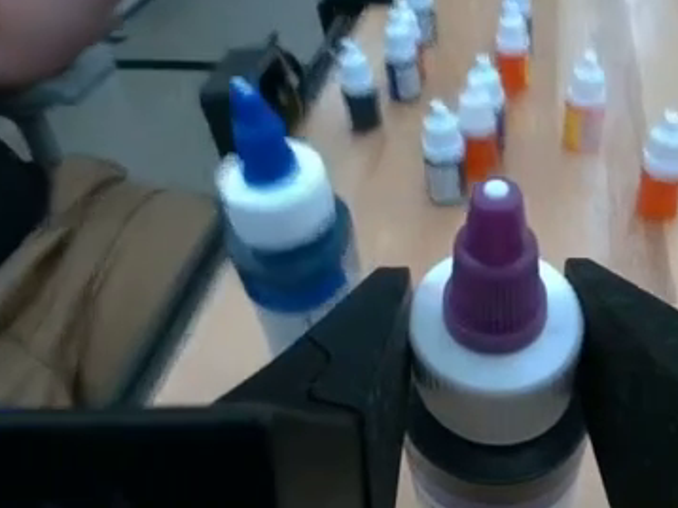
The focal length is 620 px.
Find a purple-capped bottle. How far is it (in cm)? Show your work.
Location: (495, 313)
Opposite edges: (411, 345), (579, 348)
Apparent size = sqrt((579 - 411)**2 + (348 - 345)**2) = 168 px
Actual size ~ 2.4 cm
Depth = focal length * actual size / apparent size = 620 * 2.4 / 168 = 8.9 cm
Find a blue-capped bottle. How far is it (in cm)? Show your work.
Location: (288, 230)
Opposite edges: (226, 230), (330, 183)
Apparent size = sqrt((330 - 226)**2 + (230 - 183)**2) = 114 px
Actual size ~ 3.0 cm
Depth = focal length * actual size / apparent size = 620 * 3.0 / 114 = 16.3 cm
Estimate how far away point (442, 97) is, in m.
0.356
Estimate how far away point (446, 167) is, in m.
0.272
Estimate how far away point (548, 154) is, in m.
0.308
